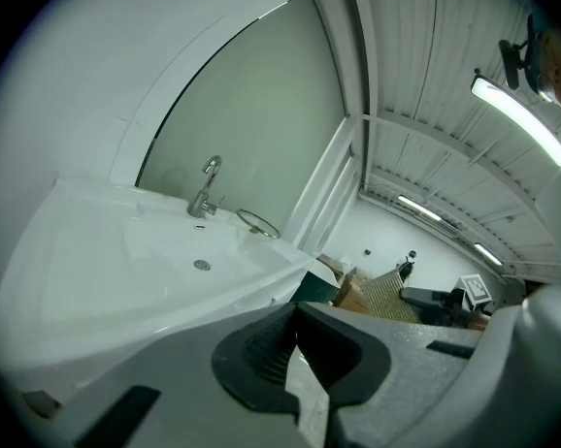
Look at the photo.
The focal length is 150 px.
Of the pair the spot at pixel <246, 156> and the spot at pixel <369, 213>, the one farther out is the spot at pixel <369, 213>.
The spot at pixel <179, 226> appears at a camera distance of 50 cm.
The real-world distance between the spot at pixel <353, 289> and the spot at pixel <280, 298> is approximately 181 cm.
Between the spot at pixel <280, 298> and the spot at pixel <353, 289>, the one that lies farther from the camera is the spot at pixel <353, 289>.
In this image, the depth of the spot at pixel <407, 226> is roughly 353 cm.
